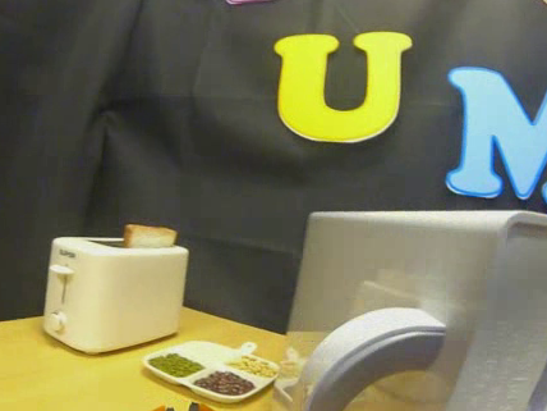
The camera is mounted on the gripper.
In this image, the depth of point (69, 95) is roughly 89.7 centimetres.
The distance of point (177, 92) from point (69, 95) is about 26.3 centimetres.
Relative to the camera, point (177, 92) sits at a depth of 95.2 centimetres.
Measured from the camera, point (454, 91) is 74.0 centimetres away.
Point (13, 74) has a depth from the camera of 77.2 centimetres.
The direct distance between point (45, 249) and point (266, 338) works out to 57.1 centimetres.
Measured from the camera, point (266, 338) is 65.7 centimetres away.
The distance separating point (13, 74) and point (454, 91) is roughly 92.8 centimetres.
